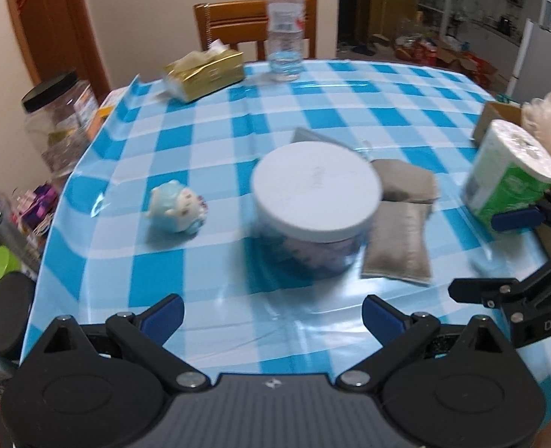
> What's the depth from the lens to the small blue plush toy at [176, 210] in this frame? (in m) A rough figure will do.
0.24
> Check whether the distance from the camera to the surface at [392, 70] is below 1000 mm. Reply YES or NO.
YES
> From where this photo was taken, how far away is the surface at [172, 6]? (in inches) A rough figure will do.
54
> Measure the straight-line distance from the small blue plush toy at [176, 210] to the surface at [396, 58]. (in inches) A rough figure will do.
144
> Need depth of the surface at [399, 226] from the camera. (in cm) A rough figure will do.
24
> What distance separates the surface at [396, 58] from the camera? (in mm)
2811
